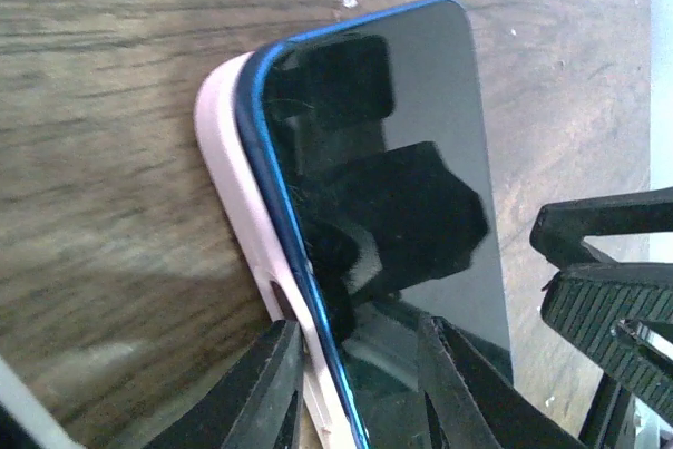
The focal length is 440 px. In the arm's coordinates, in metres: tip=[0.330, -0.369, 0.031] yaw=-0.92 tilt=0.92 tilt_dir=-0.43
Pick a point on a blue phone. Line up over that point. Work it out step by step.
Blue phone: at (357, 115)
Going straight down, the gripper lands at: (360, 344)
Gap right in the image ~ -0.004 m
Gap up in the image ~ 0.049 m
Image right, in the arm's axes = (cos(yaw), sin(yaw)) = (cos(-0.92), sin(-0.92)) = (0.606, -0.796)
Image up, in the arm's axes = (-sin(yaw), cos(yaw)) = (0.796, 0.606)
Move = gap right * image right + gap up * image up = -0.004 * (0.606, -0.796) + 0.049 * (0.796, 0.606) = (0.037, 0.033) m
New position = tip + move = (0.330, -0.369) + (0.037, 0.033) = (0.367, -0.336) m
Distance to move = sqrt(0.037**2 + 0.033**2) = 0.050 m
Already lined up (within 0.02 m)? 0.050 >= 0.02, so no
